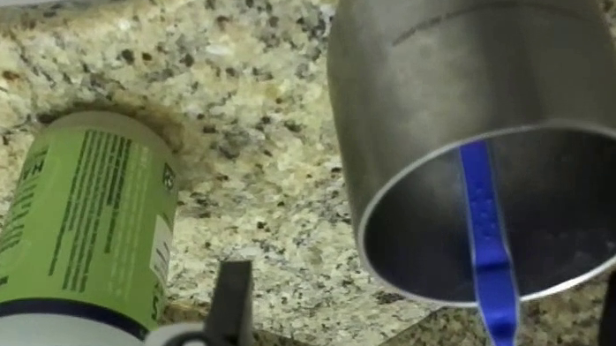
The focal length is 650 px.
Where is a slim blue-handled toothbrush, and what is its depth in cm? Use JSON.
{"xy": [495, 277], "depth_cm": 19.3}
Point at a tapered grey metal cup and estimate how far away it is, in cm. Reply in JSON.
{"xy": [455, 35], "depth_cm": 16.6}
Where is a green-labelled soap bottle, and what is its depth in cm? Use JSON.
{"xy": [85, 221], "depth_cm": 23.9}
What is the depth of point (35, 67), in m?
0.265
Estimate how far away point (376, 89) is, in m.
0.174
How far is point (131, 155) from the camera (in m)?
0.266
